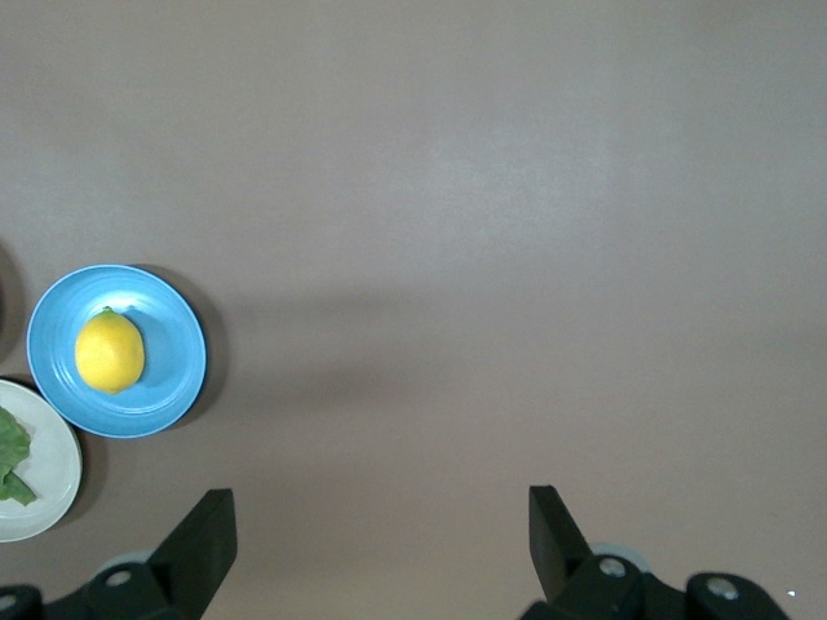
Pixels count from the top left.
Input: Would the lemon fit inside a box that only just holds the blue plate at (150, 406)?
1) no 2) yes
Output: 2
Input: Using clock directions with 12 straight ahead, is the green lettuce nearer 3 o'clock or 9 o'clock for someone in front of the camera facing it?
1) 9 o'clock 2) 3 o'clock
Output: 2
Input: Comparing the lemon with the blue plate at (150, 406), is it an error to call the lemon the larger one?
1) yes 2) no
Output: 1
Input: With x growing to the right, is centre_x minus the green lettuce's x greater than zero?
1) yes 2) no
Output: 1
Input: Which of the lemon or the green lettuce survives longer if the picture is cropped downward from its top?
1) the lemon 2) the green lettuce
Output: 2
